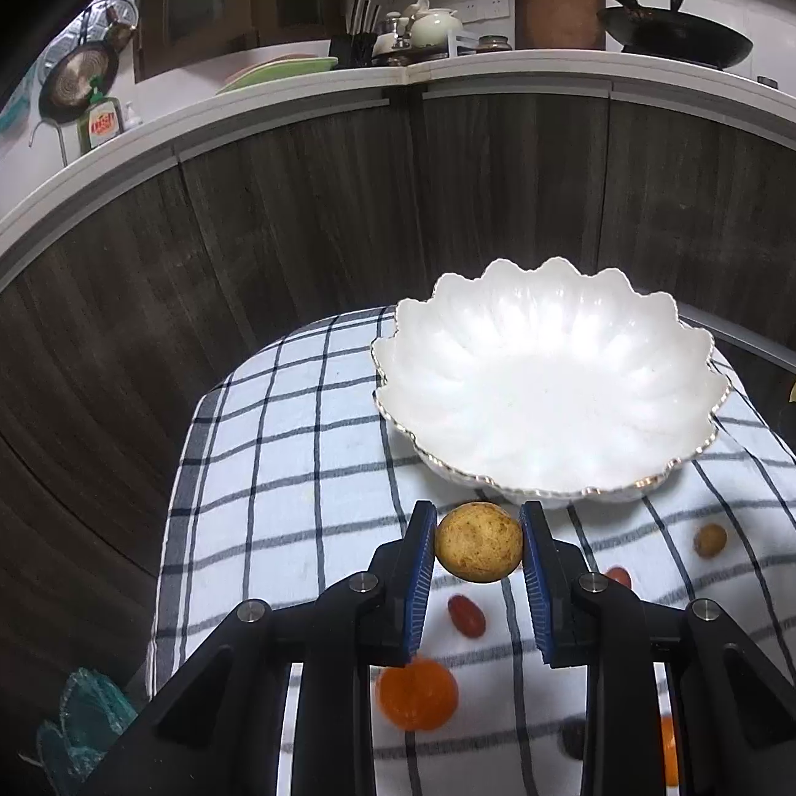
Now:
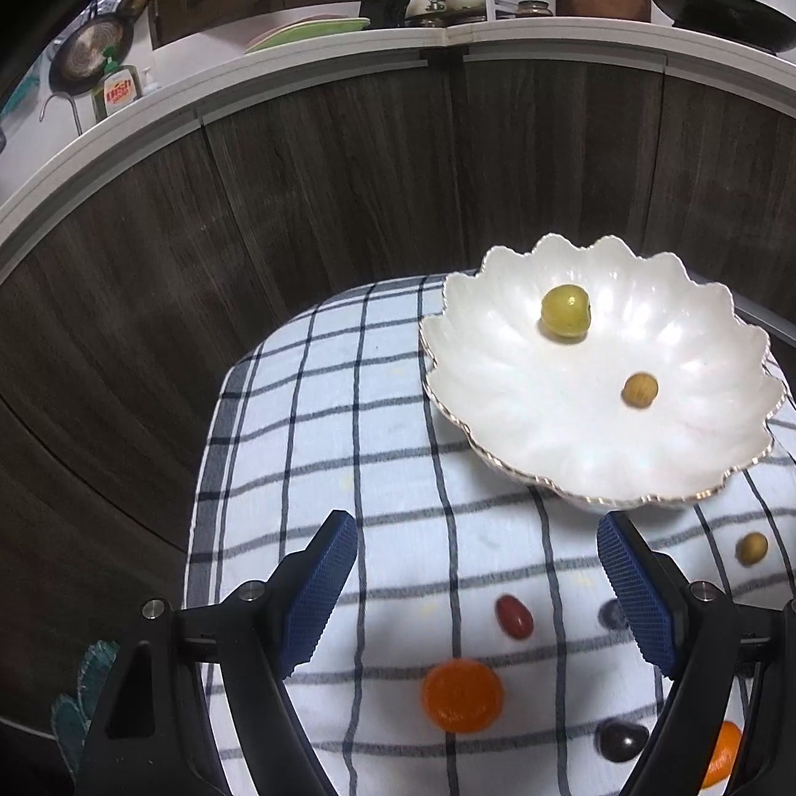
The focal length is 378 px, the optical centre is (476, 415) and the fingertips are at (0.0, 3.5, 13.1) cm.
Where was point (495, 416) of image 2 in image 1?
[444, 428]
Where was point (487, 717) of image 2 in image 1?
[444, 717]
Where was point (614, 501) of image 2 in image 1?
[551, 493]
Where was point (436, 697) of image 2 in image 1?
[392, 697]
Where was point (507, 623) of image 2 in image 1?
[460, 622]
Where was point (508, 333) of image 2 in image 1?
[457, 352]
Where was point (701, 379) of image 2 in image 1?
[648, 384]
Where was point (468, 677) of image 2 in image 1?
[423, 676]
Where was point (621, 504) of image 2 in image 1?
[558, 496]
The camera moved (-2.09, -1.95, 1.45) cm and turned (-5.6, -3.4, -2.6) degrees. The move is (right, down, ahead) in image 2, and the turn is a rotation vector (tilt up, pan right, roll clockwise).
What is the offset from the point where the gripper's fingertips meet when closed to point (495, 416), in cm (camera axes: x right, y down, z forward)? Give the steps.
Match in image 1: (444, 428)
Lens distortion: small
Without the rotation = (444, 428) rotated by (5.6, 3.4, 2.6) degrees = (467, 390)
Shift in x = 467 − 495 = -28 px
Pixels from centre = 467 − 476 = -9 px
Depth = (focal length × move right − pixels from centre × move ahead) ÷ shift = (378 × (-2.09) − (-9) × 1.45) ÷ (-28) = (-790.02 − (-13.05)) ÷ (-28) = -776.97 ÷ (-28) = 27.7 cm
Right of the camera = (x − centre x) × depth ÷ focal length = (495 − 476) × 27.7 ÷ 378 = 1.4 cm
Down from the camera = (y − centre y) × depth ÷ focal length = (416 − 415) × 27.7 ÷ 378 = 0.1 cm
Offset = (right, down, depth) − fingertips = (1.4, 0.1, 27.7) − (0.0, 3.5, 13.1) = (1.4, -3.4, 14.6) cm
Between the fingers? no
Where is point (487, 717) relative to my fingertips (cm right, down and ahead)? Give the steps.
Match in image 1: (444, 717)
Lens distortion: too large to triangulate
Depth by eye ≈ 14.7 cm
Right of the camera ≈ 0.6 cm
Down from the camera ≈ 15.4 cm
Offset = (right, down, depth) − fingertips = (0.6, 15.4, 14.7) − (0.0, 3.5, 13.1) = (0.6, 11.9, 1.6) cm
Between the fingers? no
